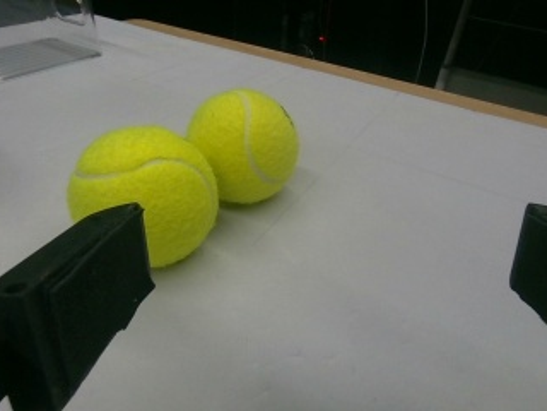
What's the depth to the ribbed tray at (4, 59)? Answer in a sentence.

It's about 37.1 cm away.

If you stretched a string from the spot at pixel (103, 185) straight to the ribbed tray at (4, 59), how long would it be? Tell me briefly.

Just about 31.8 cm.

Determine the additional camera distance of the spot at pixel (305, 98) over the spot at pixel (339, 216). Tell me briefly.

About 14.2 cm.

